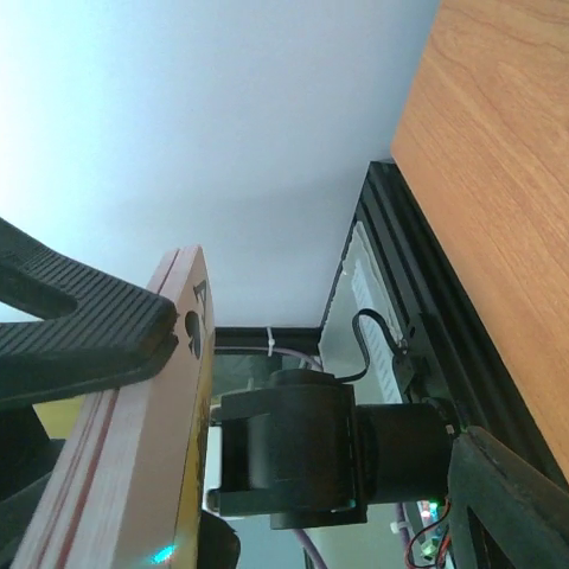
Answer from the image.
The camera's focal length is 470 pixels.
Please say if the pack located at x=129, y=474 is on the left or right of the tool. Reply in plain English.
To reach the pack located at x=129, y=474, the hand has to go left.
